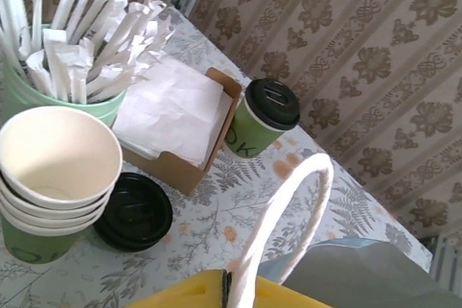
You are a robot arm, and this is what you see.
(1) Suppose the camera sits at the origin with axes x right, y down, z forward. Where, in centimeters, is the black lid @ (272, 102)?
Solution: (7.2, -7.0, 51.2)
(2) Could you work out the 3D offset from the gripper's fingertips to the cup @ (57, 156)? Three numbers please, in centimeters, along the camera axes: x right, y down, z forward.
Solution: (-14.2, -3.1, 22.9)
